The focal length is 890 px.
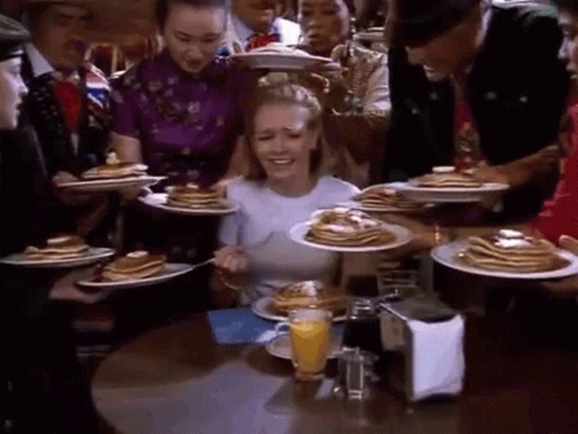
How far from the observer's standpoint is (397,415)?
4.21 ft

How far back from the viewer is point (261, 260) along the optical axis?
2.11 meters

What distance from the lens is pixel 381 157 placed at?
2400 millimetres

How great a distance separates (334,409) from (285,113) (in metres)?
0.93

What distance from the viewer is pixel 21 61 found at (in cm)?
209

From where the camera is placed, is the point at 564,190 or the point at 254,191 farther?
the point at 254,191

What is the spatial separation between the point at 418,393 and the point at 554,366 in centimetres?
29

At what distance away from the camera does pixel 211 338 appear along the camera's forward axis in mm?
1614

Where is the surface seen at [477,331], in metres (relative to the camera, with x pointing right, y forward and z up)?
(0.35, 1.66, -0.21)

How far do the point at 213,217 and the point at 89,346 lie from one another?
1.58 ft

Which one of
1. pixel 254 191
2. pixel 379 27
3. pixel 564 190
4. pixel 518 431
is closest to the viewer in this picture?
pixel 518 431

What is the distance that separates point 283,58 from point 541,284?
75 centimetres

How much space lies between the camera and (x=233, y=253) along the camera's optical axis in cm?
200

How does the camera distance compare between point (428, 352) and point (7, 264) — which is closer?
point (428, 352)

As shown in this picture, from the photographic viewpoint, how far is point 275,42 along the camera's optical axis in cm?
247

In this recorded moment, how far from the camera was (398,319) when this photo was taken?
137cm

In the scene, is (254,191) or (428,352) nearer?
(428,352)

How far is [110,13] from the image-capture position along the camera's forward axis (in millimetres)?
2422

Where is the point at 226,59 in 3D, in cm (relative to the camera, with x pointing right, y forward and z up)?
(-16, 229, 40)

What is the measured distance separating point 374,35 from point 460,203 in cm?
81

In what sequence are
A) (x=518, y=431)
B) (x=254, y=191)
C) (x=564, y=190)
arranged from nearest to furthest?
(x=518, y=431) → (x=564, y=190) → (x=254, y=191)

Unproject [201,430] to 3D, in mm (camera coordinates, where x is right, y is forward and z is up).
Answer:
(-121, 1229, -294)

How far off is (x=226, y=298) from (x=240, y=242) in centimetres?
14
